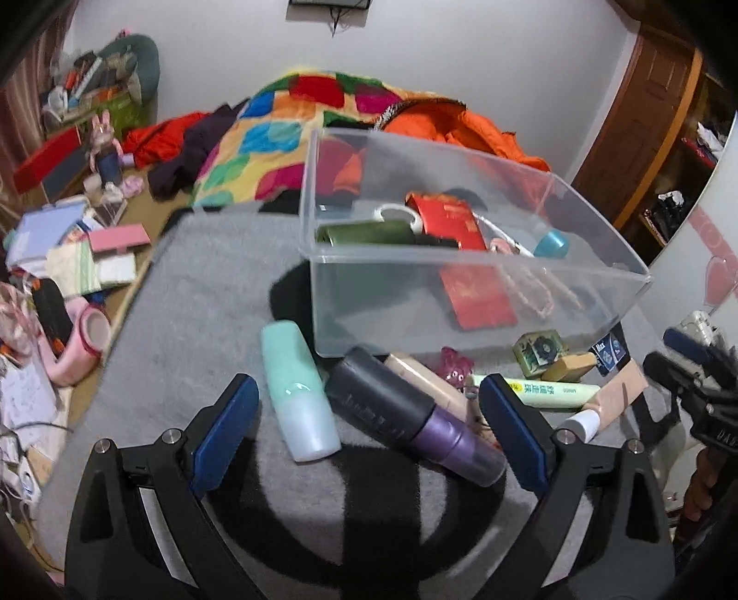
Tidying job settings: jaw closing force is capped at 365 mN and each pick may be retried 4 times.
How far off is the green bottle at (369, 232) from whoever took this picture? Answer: 16.1 cm
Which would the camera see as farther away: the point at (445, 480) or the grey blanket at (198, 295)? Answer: The grey blanket at (198, 295)
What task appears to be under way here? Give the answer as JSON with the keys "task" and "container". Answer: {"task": "sorting small items into or out of a bin", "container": "clear plastic bin"}
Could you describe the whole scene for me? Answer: A gripper with blue-padded jaws reaches over a grey cloth with black markings, where several bottles, tubes and small items lie in front of a clear plastic bin that already has some things in it. Behind the bin are a colourful patchwork cover and some orange fabric against a pale wall. A cluttered surface runs along the left, and a brown door and shelves are on the right.
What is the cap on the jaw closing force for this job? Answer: 365 mN
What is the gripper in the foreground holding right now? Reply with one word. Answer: Nothing
